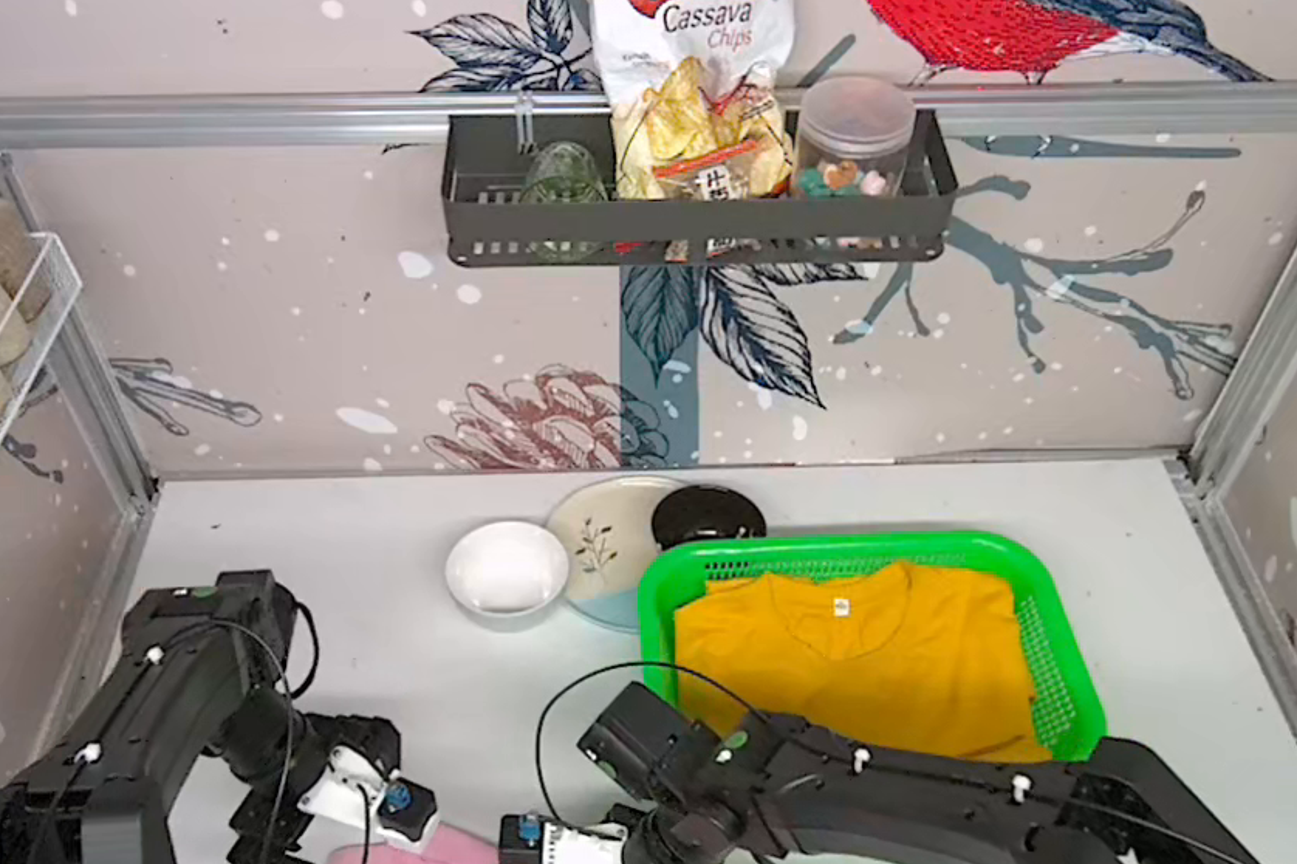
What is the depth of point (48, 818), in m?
0.505
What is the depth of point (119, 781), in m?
0.507
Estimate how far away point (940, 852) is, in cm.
57.2
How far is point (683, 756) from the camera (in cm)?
73.0
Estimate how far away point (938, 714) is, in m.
0.984
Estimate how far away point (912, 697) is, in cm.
100.4
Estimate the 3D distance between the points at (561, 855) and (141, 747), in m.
0.332
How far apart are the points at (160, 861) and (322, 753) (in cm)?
29.6
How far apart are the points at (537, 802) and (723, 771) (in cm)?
16.8
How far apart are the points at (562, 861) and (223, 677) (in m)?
0.275
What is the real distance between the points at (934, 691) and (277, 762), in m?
0.568
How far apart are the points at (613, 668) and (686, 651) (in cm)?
24.3
